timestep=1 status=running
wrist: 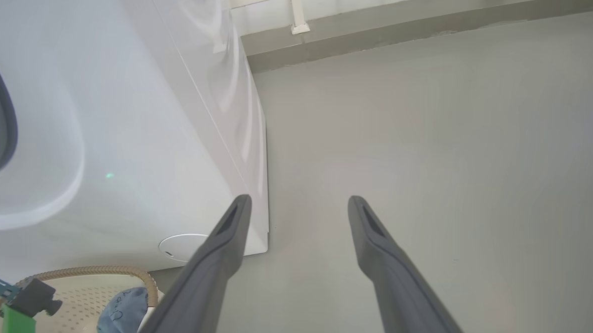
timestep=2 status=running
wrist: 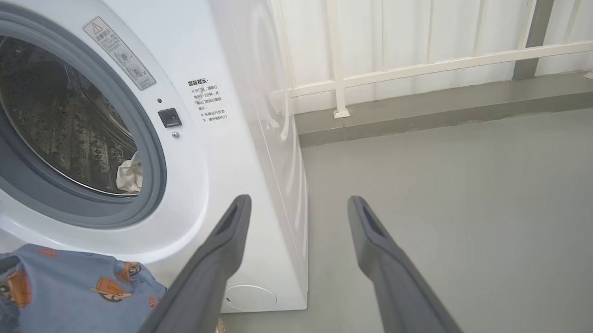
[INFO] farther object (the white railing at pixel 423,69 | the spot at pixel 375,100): The spot at pixel 375,100.
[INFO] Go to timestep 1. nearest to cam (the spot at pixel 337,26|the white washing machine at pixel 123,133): The white washing machine at pixel 123,133.
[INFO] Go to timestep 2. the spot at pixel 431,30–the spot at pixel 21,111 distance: 117.7 cm.
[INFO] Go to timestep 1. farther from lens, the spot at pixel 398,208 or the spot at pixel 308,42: The spot at pixel 308,42.
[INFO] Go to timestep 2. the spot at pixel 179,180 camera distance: 35.0 cm.
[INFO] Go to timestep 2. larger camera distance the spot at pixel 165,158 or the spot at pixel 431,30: The spot at pixel 431,30.
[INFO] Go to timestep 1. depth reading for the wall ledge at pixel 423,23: 79.5 cm.
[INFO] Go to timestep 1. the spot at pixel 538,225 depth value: 38.1 cm.
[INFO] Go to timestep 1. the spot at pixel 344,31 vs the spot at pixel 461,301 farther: The spot at pixel 344,31.
